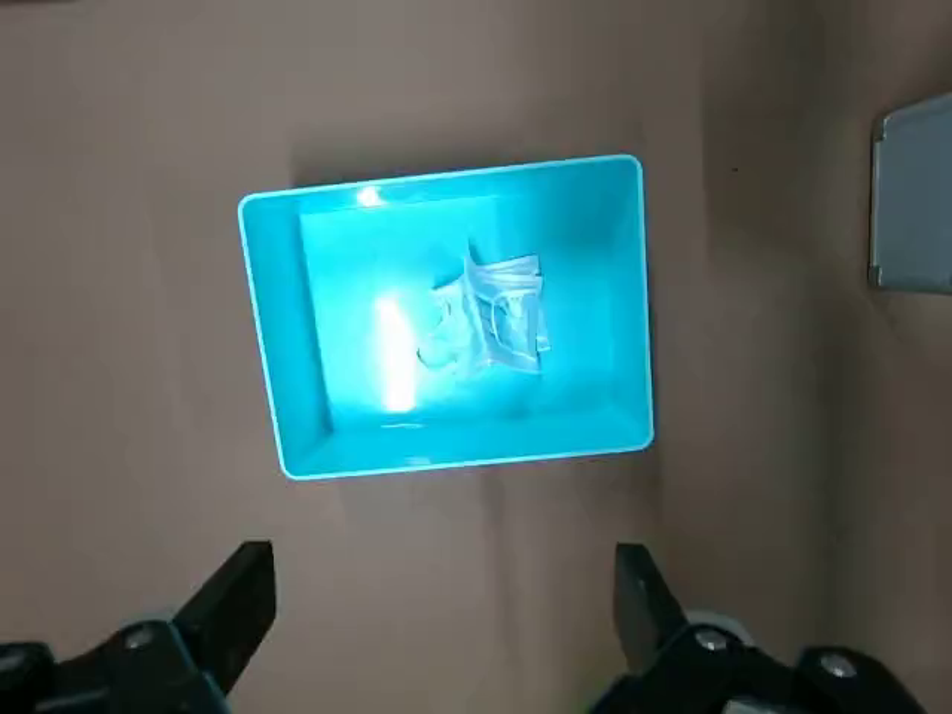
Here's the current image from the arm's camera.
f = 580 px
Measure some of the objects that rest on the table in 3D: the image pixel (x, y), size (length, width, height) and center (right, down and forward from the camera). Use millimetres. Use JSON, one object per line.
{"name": "blue plastic tray", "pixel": [341, 278], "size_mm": [330, 254, 83], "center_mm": [-21, -33, 532]}

